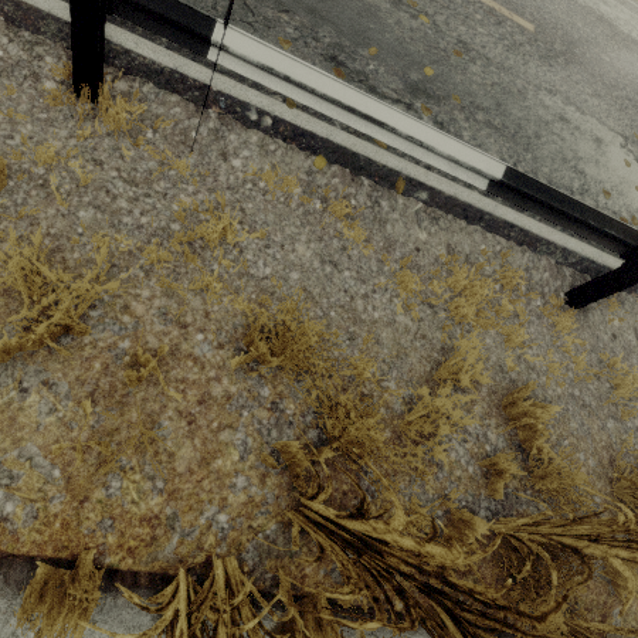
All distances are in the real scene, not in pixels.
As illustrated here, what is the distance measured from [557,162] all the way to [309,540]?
5.16 metres

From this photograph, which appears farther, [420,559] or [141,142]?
[141,142]

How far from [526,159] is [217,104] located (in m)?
3.61

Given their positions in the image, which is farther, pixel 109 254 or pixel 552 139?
pixel 552 139

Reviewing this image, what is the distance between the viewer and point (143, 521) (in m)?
2.64

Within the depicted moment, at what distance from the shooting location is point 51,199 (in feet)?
9.88

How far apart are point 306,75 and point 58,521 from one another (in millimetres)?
3358

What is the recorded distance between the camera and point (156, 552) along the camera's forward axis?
105 inches

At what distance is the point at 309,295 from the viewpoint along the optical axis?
3.65 metres

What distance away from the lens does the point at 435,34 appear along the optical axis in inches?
217

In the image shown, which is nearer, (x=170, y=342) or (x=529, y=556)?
(x=170, y=342)

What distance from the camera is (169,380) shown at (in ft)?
9.58

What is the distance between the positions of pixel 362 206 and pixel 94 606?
3.57 metres

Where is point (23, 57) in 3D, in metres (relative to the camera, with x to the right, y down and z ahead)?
(-2.28, -2.01, 3.28)

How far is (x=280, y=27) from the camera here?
14.4 feet

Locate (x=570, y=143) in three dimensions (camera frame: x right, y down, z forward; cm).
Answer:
(314, -221, 591)

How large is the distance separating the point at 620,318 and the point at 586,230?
55.3 inches

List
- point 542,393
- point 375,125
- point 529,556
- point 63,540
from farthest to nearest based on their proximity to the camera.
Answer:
point 542,393, point 375,125, point 529,556, point 63,540

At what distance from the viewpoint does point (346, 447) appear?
3.30m

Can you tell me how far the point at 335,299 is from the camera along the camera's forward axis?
12.3ft

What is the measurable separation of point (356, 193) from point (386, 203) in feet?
1.04

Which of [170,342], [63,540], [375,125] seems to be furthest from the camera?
[375,125]

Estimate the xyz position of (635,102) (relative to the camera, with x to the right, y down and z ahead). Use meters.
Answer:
(4.76, -3.28, 7.17)
